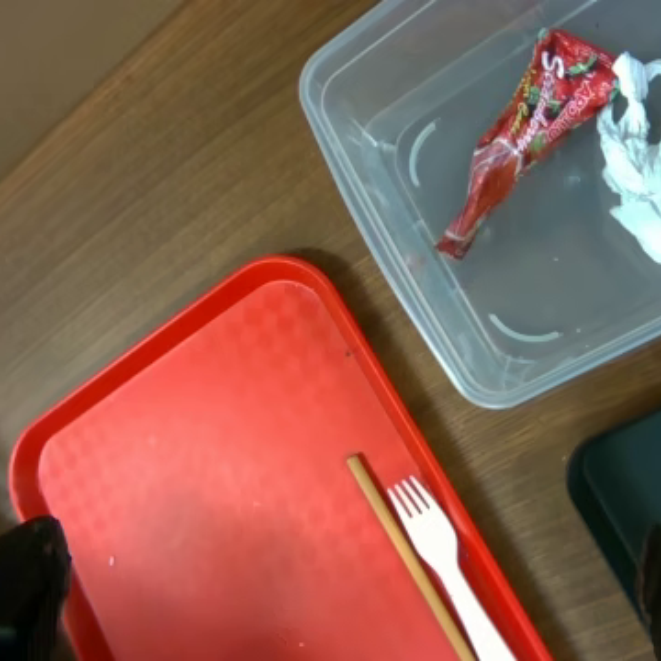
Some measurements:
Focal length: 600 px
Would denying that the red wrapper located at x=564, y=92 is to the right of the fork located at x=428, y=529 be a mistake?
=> yes
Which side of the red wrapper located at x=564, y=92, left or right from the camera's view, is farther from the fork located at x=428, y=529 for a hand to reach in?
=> right
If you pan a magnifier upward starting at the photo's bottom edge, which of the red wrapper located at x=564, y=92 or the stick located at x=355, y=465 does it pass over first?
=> the stick
